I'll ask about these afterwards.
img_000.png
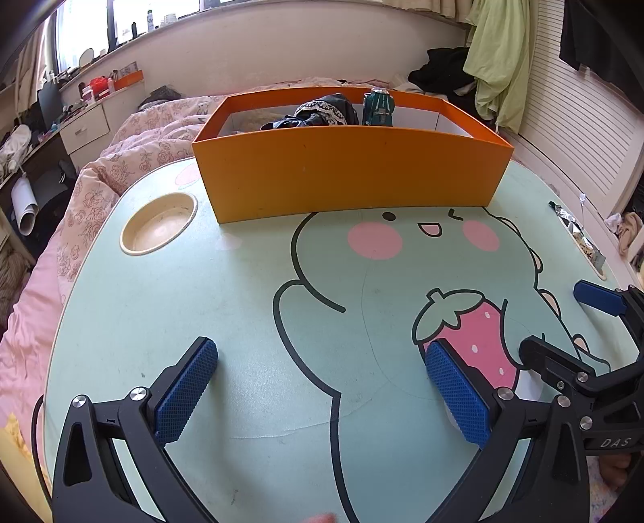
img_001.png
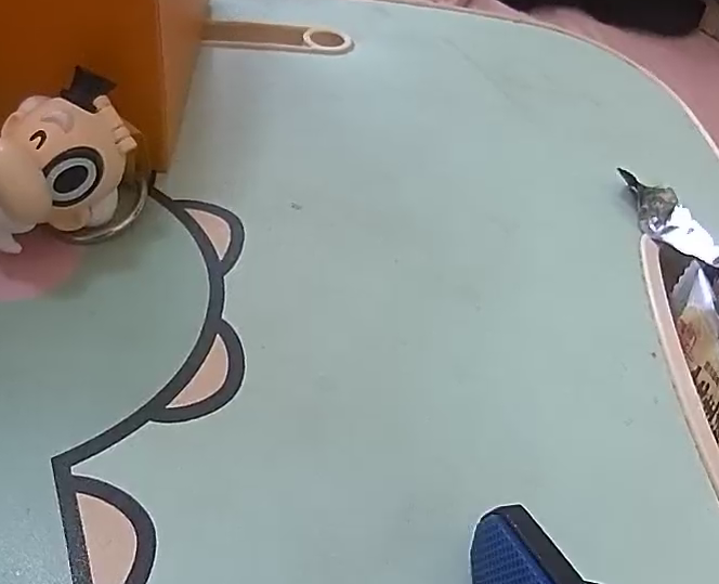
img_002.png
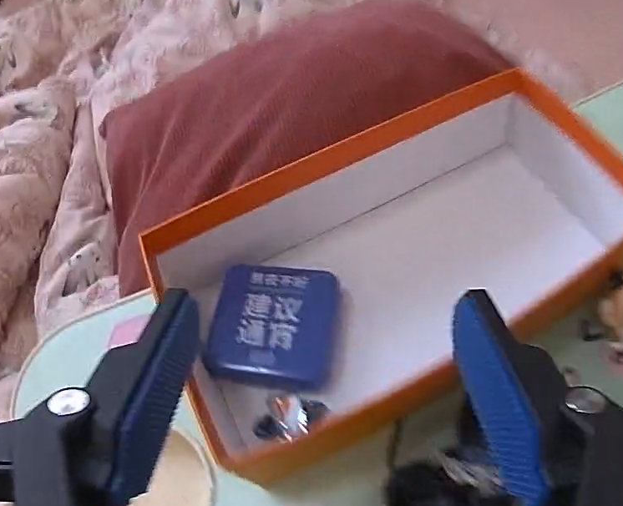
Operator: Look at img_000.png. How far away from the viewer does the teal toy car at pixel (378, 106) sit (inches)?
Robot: About 7.6 inches
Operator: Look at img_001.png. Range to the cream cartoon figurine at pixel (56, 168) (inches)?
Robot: About 5.2 inches
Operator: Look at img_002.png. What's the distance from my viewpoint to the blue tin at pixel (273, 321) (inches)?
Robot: About 10.6 inches
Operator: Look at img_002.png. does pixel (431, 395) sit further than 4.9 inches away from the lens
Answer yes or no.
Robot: Yes
